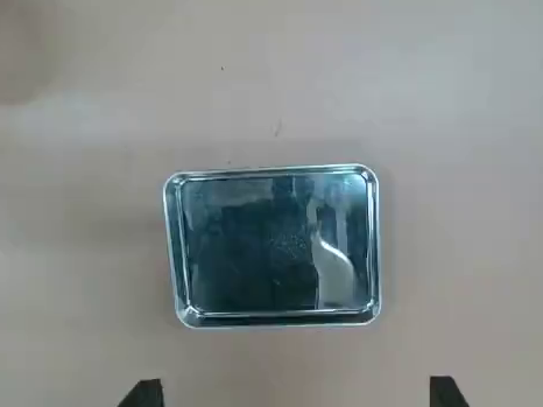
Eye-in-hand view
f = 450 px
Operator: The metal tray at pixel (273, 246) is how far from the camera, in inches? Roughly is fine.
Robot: Its depth is about 23 in.
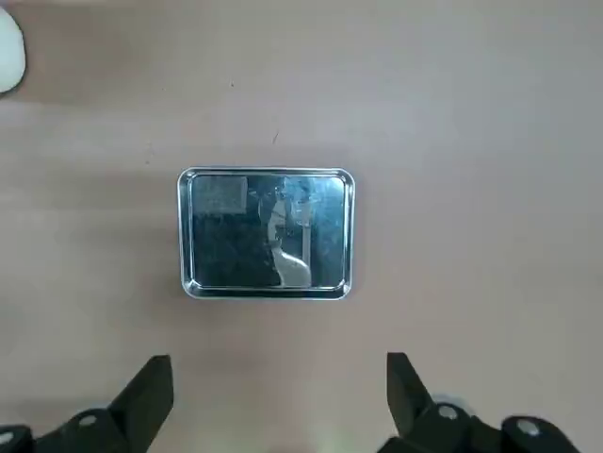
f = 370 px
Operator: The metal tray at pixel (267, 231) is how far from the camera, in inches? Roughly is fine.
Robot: Its depth is about 22 in.
